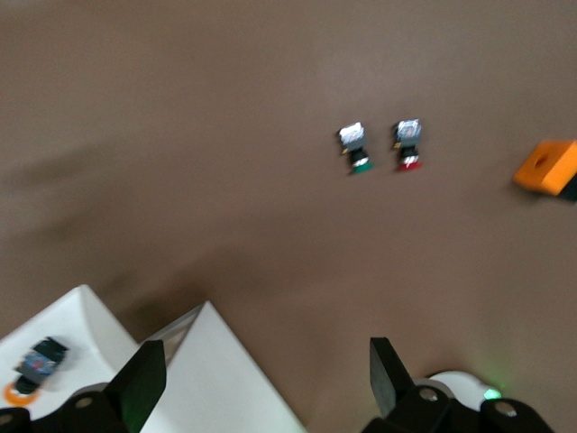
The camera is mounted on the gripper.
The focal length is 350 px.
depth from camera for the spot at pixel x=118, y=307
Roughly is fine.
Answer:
Looks like 68 centimetres.
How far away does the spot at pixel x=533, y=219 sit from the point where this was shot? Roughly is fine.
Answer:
61 centimetres from the camera.
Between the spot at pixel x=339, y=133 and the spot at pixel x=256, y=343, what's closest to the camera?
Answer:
The spot at pixel x=339, y=133 is in front.
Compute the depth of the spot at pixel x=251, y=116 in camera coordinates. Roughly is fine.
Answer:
Looks like 59 centimetres.
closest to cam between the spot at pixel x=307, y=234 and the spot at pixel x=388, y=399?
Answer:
The spot at pixel x=388, y=399, it seems.
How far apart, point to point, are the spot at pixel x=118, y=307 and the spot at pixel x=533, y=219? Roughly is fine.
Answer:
Looks like 79 centimetres.
